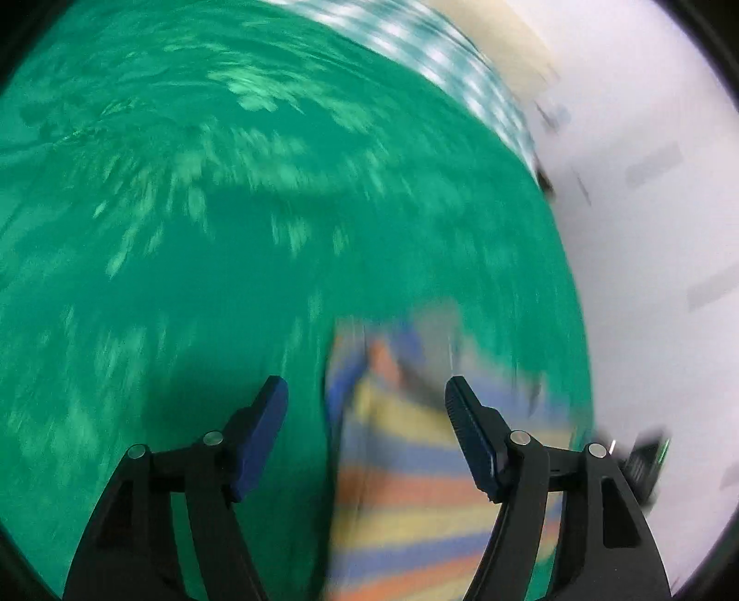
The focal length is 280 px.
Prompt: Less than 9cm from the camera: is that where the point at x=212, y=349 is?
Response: No.

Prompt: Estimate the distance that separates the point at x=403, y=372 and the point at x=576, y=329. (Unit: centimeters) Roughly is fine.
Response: About 50cm.

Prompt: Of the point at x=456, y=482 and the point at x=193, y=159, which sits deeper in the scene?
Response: The point at x=456, y=482.

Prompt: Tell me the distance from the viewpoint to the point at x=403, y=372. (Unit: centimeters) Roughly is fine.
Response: About 19cm.

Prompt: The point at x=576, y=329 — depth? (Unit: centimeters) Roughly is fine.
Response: About 47cm.

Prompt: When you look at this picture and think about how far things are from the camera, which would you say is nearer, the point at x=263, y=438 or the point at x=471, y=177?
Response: The point at x=263, y=438.

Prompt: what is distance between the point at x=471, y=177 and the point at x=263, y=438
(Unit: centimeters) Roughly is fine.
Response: About 46cm.

